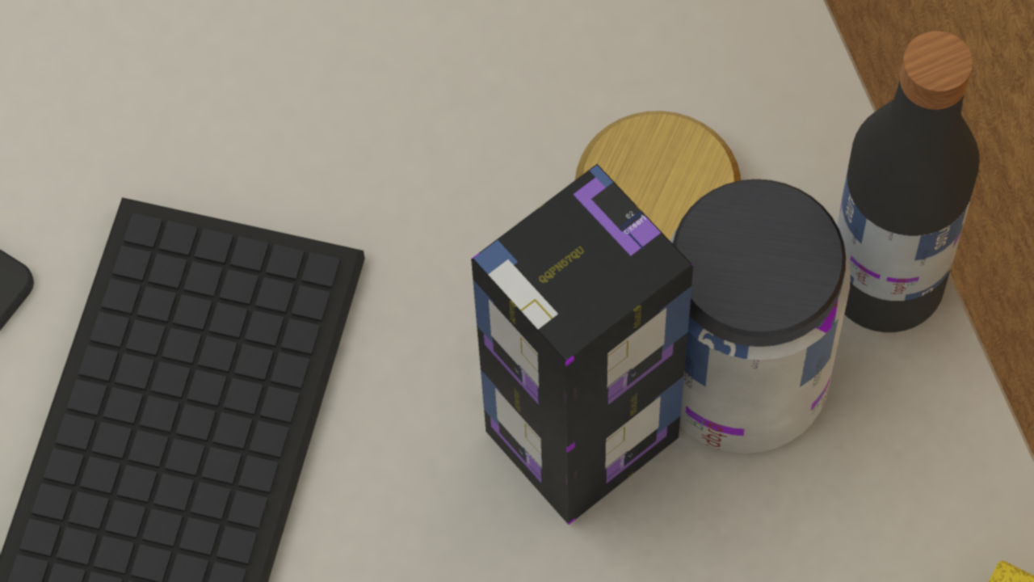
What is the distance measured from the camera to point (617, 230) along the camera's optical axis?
4.057 ft

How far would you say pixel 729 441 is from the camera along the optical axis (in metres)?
1.40

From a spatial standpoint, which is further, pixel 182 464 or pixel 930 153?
pixel 182 464

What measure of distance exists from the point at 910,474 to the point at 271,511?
0.32m

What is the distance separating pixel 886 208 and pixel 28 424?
0.45m

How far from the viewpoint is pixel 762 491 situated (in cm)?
140.7

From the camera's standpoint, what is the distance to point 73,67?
4.964ft

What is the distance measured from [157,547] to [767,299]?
1.079ft

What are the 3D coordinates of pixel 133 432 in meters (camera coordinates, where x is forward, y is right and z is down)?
(1.412, -0.191, 0.070)

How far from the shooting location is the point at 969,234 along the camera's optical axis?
1812mm

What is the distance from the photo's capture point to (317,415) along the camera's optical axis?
56.01 inches

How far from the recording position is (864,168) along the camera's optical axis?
4.314 feet

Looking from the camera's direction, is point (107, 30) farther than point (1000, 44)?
No

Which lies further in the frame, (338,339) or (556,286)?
(338,339)

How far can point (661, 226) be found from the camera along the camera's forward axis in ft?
4.69

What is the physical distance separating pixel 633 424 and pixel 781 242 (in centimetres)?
11.8

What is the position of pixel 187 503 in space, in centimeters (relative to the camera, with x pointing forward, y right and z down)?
(139.3, -16.2, 10.5)

